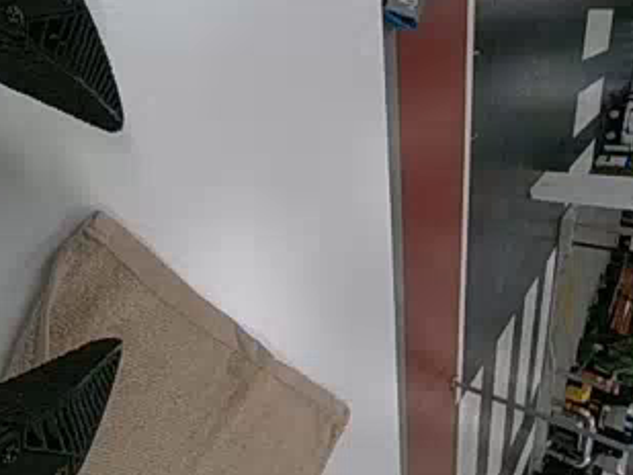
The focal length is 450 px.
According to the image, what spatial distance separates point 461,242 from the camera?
3032 millimetres

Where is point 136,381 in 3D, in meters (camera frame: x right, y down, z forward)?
(-0.101, 0.081, 0.242)

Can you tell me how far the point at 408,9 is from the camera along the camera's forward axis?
69.79 inches

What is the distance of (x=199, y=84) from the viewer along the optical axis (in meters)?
0.246

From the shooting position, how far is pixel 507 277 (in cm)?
418.1

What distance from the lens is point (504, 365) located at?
4700 millimetres

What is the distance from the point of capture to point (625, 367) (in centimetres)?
871.0

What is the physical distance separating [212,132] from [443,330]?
3017 millimetres

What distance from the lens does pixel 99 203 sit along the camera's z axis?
0.696 feet

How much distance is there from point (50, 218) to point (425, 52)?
2285 millimetres

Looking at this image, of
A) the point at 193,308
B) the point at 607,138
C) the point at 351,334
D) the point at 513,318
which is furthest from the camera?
the point at 607,138

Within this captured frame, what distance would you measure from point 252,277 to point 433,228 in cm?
241.6

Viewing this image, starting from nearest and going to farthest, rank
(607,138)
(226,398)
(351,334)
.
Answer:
1. (226,398)
2. (351,334)
3. (607,138)

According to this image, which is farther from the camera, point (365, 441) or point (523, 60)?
point (523, 60)

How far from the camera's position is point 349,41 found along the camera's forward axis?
0.347 m

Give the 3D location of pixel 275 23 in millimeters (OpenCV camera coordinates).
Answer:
(-27, -139, 284)

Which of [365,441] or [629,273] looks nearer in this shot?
[365,441]

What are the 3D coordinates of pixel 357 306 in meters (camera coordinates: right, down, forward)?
(0.039, 0.066, 0.428)

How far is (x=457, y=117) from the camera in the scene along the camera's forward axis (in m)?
2.649

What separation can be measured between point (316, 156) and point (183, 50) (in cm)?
13.3

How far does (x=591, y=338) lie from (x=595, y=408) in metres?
1.395

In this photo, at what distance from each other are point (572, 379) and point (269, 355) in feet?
30.125

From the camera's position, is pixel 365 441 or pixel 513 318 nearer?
pixel 365 441
